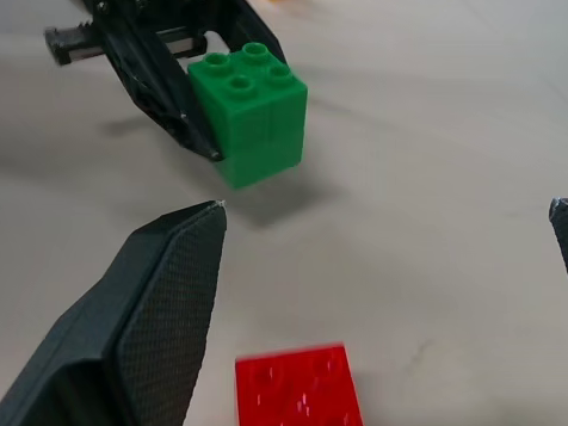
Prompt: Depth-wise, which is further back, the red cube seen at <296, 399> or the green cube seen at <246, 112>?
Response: the green cube

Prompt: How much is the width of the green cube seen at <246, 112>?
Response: 36 mm

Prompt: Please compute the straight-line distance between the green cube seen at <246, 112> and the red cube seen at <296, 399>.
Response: 90 mm

